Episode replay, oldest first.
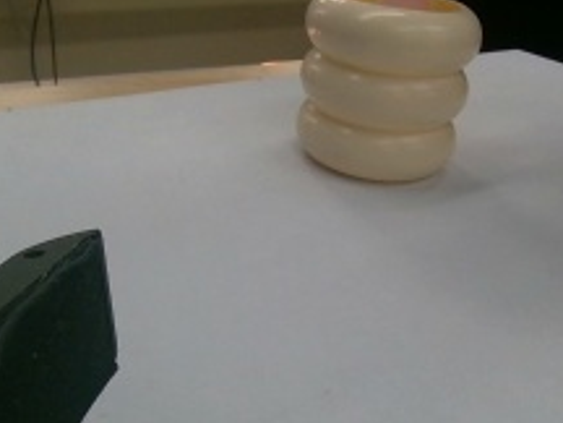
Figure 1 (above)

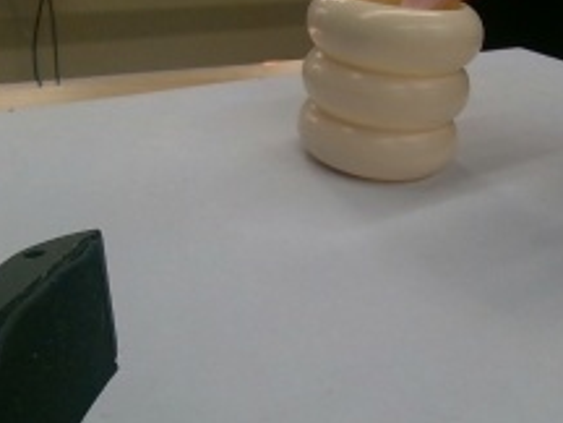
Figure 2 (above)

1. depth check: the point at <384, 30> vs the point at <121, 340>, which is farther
the point at <384, 30>
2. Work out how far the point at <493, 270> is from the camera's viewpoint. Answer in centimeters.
approximately 26.9 centimetres
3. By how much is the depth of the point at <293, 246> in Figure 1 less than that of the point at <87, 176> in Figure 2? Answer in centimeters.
4.8 centimetres
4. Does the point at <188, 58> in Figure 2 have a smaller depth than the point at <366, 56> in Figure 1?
no
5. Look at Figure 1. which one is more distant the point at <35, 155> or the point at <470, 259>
the point at <35, 155>
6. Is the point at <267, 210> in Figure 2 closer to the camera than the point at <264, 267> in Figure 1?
no
